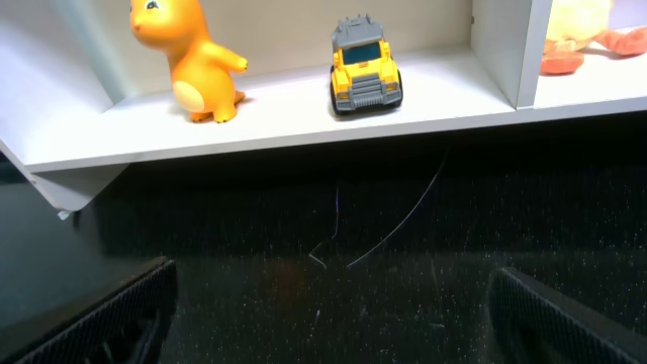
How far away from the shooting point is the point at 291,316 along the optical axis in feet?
0.831

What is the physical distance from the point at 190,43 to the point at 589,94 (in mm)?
348

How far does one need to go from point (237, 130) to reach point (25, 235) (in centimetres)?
35.6

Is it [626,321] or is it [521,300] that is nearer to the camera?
[521,300]

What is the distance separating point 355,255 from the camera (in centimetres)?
29.0

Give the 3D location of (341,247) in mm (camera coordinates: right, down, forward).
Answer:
(23, 59, 301)

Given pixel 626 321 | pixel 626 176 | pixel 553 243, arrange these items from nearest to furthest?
1. pixel 626 321
2. pixel 553 243
3. pixel 626 176

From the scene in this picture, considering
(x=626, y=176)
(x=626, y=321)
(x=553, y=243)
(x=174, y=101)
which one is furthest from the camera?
(x=174, y=101)

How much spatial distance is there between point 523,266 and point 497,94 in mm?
145

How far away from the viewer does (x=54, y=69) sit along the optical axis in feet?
1.418

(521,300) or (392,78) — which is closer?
(521,300)

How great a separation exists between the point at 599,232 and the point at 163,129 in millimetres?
436

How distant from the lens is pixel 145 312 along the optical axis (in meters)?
0.083

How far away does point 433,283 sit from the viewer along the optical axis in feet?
0.824

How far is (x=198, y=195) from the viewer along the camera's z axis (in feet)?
1.394

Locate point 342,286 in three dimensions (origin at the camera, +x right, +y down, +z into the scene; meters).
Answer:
(0.021, 0.085, 0.267)

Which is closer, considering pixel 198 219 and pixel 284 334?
pixel 284 334

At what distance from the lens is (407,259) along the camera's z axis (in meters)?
0.275

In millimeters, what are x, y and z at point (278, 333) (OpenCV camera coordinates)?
(-28, 113, 244)

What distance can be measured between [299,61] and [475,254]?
33.9 cm

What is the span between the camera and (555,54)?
11.34 inches

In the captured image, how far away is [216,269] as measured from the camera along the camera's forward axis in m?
0.311

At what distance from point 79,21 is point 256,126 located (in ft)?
1.169
